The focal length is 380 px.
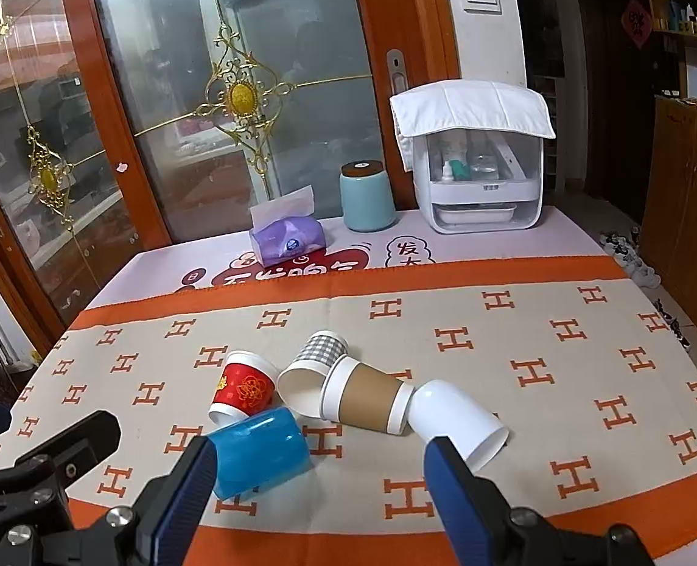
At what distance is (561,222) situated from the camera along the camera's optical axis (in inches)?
28.43

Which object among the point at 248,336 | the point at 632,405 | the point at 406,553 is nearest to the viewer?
the point at 406,553

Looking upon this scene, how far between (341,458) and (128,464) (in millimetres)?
262

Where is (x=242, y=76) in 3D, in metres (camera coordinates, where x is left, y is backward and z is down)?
(0.221, -0.720, -0.471)

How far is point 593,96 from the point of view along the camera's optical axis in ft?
7.475

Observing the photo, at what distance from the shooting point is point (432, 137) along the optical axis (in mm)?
621

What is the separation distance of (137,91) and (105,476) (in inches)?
32.80

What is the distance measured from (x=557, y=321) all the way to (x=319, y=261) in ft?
1.388

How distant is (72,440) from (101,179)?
1.066 metres

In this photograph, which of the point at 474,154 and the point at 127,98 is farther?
the point at 127,98

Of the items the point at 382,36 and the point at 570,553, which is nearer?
the point at 570,553

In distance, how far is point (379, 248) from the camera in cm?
69.8

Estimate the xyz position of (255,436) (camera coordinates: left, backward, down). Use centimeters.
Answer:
(8.5, -31.3, 13.9)

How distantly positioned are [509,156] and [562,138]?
2746 mm

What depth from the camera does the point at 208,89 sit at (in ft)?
2.394

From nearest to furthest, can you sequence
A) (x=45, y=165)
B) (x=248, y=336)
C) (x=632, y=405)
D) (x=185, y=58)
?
(x=632, y=405) < (x=248, y=336) < (x=185, y=58) < (x=45, y=165)

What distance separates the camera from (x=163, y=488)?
78 millimetres

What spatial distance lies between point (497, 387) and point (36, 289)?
4.851 ft

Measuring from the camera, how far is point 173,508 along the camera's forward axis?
7.2 centimetres

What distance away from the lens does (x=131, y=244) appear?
1.055 meters

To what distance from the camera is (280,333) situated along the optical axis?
20.63 inches

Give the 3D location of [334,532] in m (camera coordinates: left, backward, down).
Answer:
(0.009, -0.273, 0.216)

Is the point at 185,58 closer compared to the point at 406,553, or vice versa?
the point at 406,553
